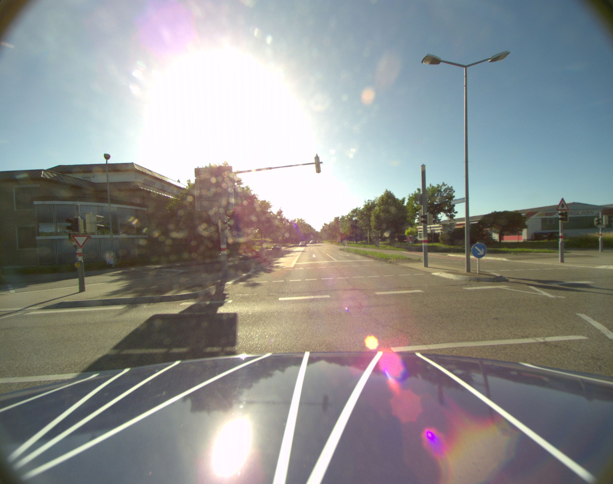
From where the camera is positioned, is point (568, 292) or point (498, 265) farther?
point (498, 265)

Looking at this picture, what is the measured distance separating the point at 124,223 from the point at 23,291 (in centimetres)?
1562

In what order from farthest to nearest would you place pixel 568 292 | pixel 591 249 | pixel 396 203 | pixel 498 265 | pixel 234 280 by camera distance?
1. pixel 396 203
2. pixel 591 249
3. pixel 498 265
4. pixel 234 280
5. pixel 568 292

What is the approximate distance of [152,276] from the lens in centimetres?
1316

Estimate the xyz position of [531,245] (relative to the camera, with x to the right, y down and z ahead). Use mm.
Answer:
(25268, 160, 24276)

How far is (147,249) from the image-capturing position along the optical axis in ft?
83.9

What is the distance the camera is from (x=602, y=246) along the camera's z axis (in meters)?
21.2

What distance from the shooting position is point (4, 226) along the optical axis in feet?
67.7

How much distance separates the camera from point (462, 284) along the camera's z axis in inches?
318

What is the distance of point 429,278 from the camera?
9.22m

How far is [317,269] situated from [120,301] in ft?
30.2

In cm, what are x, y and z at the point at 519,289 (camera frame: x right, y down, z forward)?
(687, 147, 697)

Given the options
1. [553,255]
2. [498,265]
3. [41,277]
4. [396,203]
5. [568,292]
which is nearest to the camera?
[568,292]

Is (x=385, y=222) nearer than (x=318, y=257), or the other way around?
(x=318, y=257)

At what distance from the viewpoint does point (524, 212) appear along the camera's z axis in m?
34.9

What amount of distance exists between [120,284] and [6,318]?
4.98 metres

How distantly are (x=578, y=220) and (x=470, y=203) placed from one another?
42.6 meters

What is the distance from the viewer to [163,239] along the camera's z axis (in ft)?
84.0

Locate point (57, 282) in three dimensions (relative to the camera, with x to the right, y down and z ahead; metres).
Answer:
(-14.53, 2.19, 12.52)

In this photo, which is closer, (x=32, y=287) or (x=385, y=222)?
(x=32, y=287)

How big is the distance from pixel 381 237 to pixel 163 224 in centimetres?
5336

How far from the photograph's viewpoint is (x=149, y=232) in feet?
87.9

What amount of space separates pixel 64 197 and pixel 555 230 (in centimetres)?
6362
